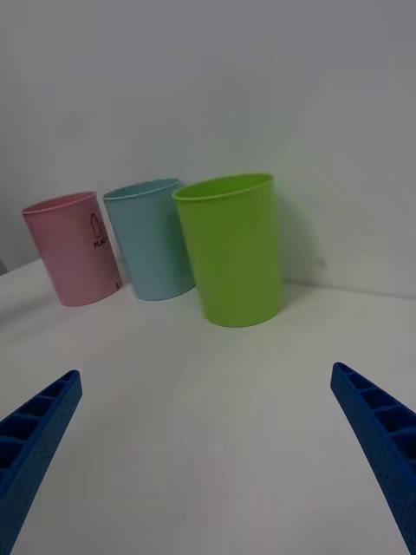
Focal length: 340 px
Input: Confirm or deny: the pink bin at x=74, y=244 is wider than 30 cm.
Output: No.
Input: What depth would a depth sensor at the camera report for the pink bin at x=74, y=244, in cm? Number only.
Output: 66.8
